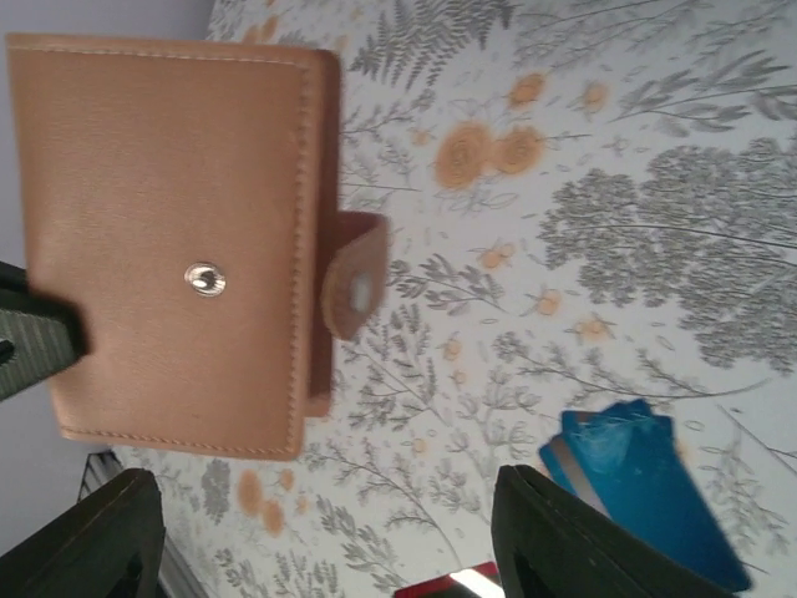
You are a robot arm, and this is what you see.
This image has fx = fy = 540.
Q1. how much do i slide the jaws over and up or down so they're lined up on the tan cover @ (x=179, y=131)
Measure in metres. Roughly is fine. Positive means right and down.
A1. (-0.03, -0.06)

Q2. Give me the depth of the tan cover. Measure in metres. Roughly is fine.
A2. 0.11

